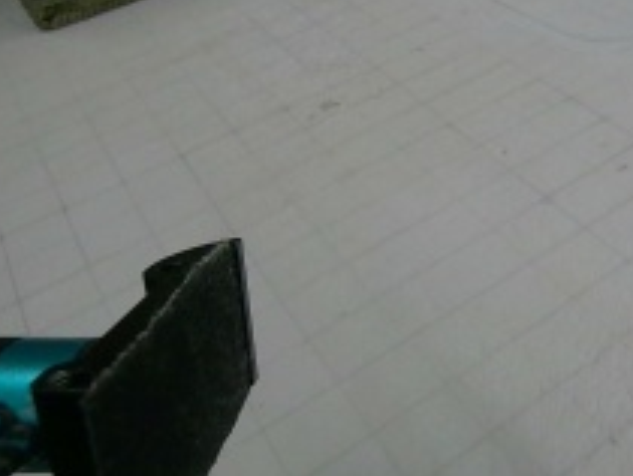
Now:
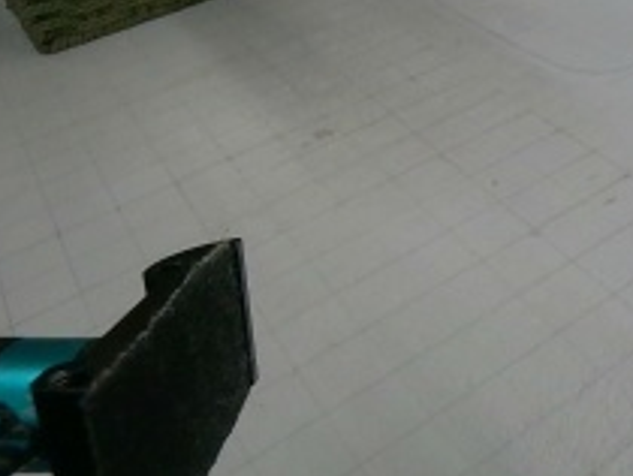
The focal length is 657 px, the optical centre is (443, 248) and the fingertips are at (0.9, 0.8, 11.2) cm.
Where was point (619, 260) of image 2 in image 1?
out of view
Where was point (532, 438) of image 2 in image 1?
[548, 404]
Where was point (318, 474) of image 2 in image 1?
[331, 442]
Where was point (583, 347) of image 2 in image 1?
[598, 314]
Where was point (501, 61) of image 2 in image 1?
[509, 31]
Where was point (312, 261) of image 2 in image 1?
[321, 231]
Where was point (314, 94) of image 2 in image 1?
[320, 66]
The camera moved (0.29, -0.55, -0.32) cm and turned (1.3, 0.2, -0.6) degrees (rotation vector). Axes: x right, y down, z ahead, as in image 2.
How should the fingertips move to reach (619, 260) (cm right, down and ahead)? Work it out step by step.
In image 1: out of view, so can't triangulate
Depth ≈ 22.0 cm
Right of the camera = (x - centre x) * depth / focal length = (619 - 443) * 22.0 / 657 = 5.9 cm
Down from the camera = (y - centre y) * depth / focal length = (260 - 248) * 22.0 / 657 = 0.4 cm
From the fingertips = (right, down, depth) - fingertips = (5.9, 0.4, 22.0) - (0.9, 0.8, 11.2) = (5.0, -0.4, 10.8) cm
If I closed now, would that point be between the fingertips? no
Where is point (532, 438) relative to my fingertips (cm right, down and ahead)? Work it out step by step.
In image 1: (548, 404)
Lens distortion: small
Corrected for the turn = (548, 404) rotated by (-1.3, -0.2, 0.6) degrees = (545, 421)
Shift in y = 421 - 438 = -17 px
Pixels from centre = 421 - 248 = 173 px
Depth = (focal length * move down - pixels from centre * move ahead) / shift = (657 * (-0.55) - 173 * (-0.32)) / (-17) = (-361.35 - (-55.36)) / (-17) = -305.99 / (-17) = 18.0 cm
Right of the camera = (x - centre x) * depth / focal length = (532 - 443) * 18.0 / 657 = 2.4 cm
Down from the camera = (y - centre y) * depth / focal length = (438 - 248) * 18.0 / 657 = 5.2 cm
From the fingertips = (right, down, depth) - fingertips = (2.4, 5.2, 18.0) - (0.9, 0.8, 11.2) = (1.5, 4.4, 6.8) cm
If I closed now, would that point be between the fingertips? no
